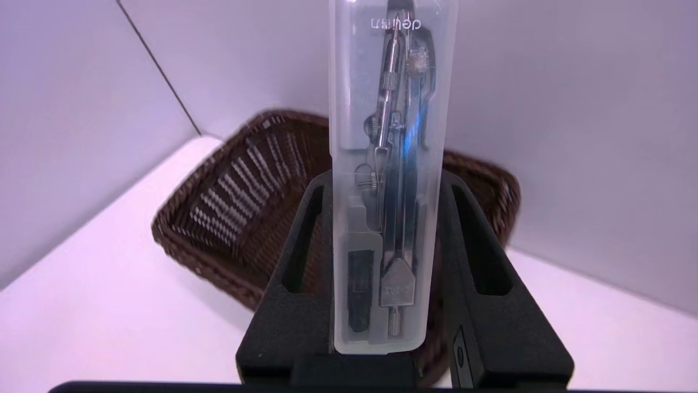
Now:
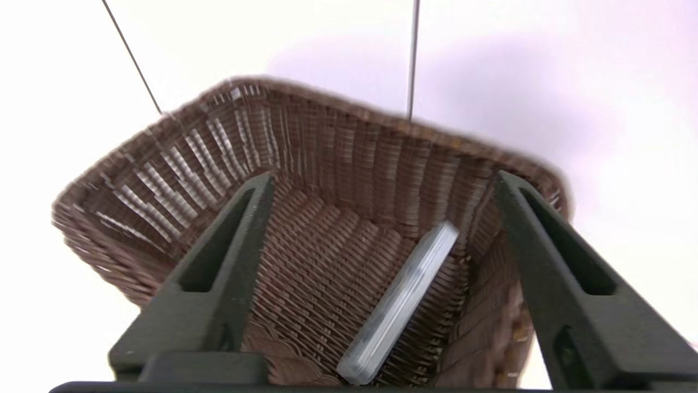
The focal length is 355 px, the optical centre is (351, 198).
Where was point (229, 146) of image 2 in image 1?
[265, 166]
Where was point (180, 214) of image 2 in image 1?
[235, 224]
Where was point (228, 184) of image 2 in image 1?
[267, 196]
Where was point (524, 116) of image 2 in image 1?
[485, 134]
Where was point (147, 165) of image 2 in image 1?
[209, 190]
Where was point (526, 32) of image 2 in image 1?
[475, 78]
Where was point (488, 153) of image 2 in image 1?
[464, 161]
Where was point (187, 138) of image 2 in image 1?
[235, 165]
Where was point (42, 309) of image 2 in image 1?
[144, 301]
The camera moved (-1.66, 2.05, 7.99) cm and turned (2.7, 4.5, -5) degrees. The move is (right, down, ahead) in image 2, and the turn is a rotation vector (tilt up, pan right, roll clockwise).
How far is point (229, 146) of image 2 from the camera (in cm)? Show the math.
Same point in image 1: (265, 166)
Lens distortion: small
Corrected for the turn = (265, 166) rotated by (-2.7, -4.5, 5) degrees = (238, 174)
Parallax in y = 174 - 146 = 28 px
Pixels from centre = 174 - 198 = -24 px
Depth = (focal length × move down - pixels from centre × move ahead) / parallax = (355 × 2.05 - (-24) × 7.99) / 28 = (727.75 - (-191.76)) / 28 = 919.51 / 28 = 32.8 cm
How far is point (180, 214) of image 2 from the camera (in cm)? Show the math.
Same point in image 1: (235, 224)
Lens distortion: small
Corrected for the turn = (235, 224) rotated by (-2.7, -4.5, 5) degrees = (200, 230)
Parallax in x = 200 - 180 = 20 px
Pixels from centre = 200 - 351 = -151 px
Depth = (focal length × move right - pixels from centre × move ahead) / parallax = (355 × (-1.66) - (-151) × 7.99) / 20 = (-589.3 - (-1206.49)) / 20 = 617.19 / 20 = 30.9 cm
